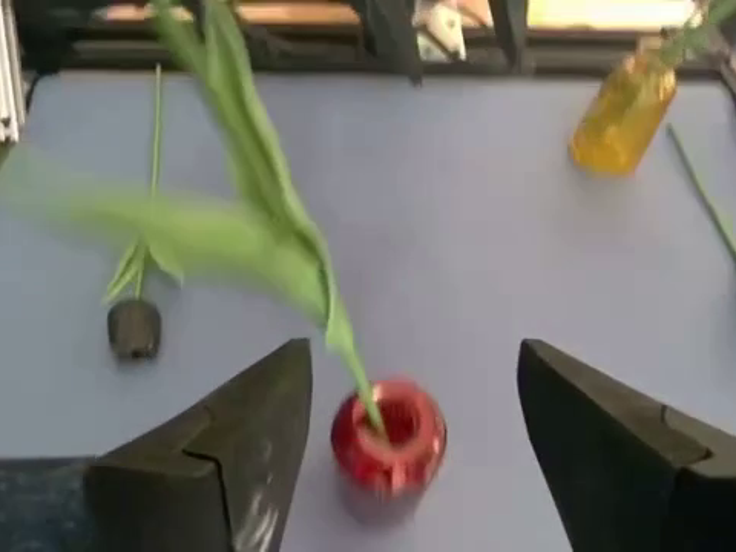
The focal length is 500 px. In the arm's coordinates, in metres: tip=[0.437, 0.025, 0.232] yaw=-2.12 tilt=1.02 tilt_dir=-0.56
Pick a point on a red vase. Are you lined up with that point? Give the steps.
Red vase: pixel (387, 468)
Spot straight below the gripper: (394, 499)
Offset right in the image ≈ -0.003 m
Offset up in the image ≈ 0.009 m
Image right, in the arm's axes = (cos(yaw), sin(yaw)) = (cos(-2.12), sin(-2.12)) = (-0.522, -0.853)
Image up, in the arm's axes = (-sin(yaw), cos(yaw)) = (0.853, -0.522)
Move = offset right × image right + offset up × image up = -0.003 × (-0.522, -0.853) + 0.009 × (0.853, -0.522) = (0.009, -0.002) m
Goal = tip + move = (0.437, 0.025) + (0.009, -0.002) = (0.446, 0.023) m
Length of the move = √(0.009² + (-0.002)²) = 0.009 m
Lined up (within 0.02 m)? 0.009 < 0.02, so yes
